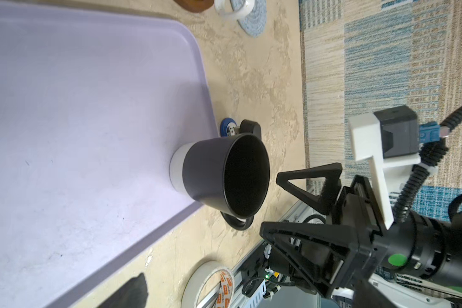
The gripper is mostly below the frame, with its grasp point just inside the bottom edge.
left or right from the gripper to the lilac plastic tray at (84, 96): left
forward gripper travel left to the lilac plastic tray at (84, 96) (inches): 5.6
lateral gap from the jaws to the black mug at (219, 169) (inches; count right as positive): -1.0
